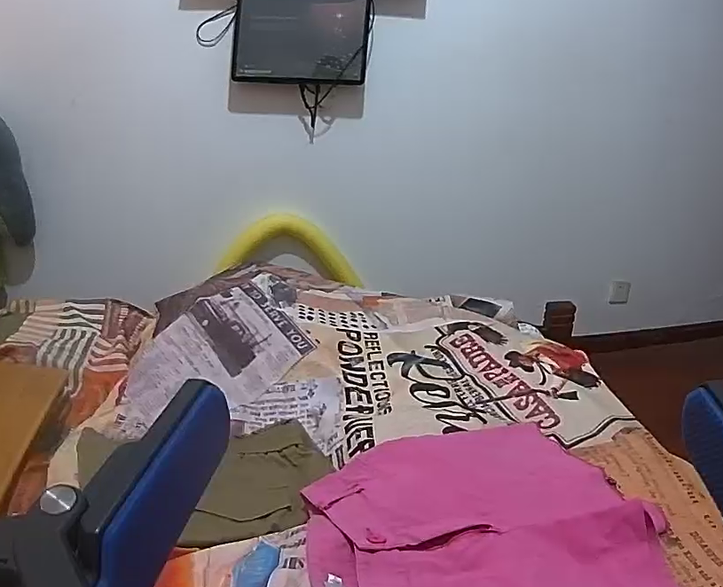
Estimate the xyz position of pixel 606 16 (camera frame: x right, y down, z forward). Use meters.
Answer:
(0.828, -0.959, 1.571)

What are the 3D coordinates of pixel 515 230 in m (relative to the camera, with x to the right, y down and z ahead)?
(0.532, -0.217, 1.821)

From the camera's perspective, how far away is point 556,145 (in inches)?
67.93

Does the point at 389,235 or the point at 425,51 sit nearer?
the point at 425,51

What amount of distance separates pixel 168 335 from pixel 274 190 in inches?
35.02

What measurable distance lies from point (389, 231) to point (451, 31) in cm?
67.9

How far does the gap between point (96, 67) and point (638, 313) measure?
7.237 ft

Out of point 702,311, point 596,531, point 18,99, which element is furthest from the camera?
point 702,311

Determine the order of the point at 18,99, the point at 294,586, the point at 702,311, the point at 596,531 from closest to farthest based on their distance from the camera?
1. the point at 294,586
2. the point at 596,531
3. the point at 18,99
4. the point at 702,311

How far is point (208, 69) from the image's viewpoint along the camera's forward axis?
1525mm

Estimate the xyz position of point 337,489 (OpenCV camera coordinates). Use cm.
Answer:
(-3.1, 20.7, 55.4)

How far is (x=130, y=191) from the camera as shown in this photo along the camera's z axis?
5.332 feet

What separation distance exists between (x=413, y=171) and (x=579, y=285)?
0.784 meters

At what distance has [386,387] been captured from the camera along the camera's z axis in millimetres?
816

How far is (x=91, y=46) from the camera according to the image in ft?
4.751

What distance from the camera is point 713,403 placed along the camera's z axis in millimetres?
100

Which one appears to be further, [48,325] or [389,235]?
[389,235]

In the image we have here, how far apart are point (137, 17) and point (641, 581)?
5.875 ft

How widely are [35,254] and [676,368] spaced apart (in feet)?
7.972

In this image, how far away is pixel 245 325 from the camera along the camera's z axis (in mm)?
891

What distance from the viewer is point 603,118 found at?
170.6 centimetres

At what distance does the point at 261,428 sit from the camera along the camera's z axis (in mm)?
720

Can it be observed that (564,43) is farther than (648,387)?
No
